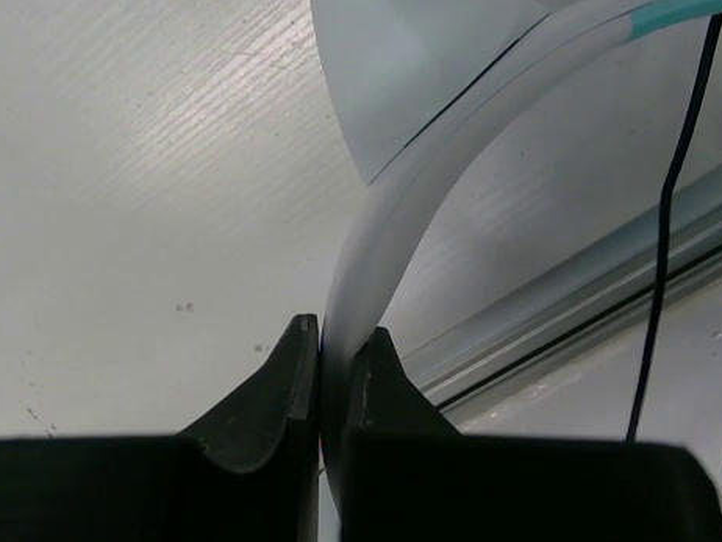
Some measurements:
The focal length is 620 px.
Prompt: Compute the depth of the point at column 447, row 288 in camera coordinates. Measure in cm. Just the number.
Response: 28.0

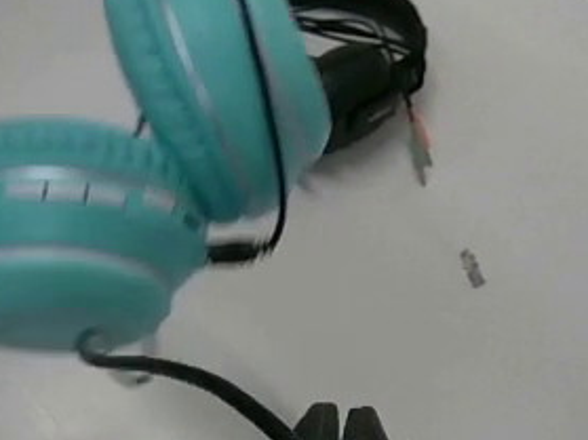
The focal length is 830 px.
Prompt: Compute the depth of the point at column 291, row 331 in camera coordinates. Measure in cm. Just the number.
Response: 53.4

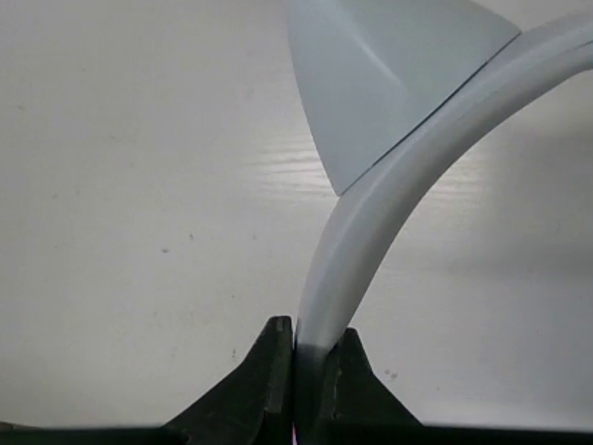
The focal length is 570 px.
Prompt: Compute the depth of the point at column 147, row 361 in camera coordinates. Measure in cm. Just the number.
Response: 44.2

